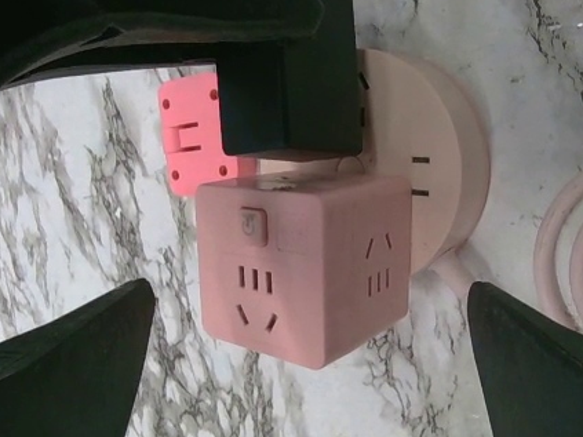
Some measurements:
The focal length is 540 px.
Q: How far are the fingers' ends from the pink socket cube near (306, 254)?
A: 0.025 meters
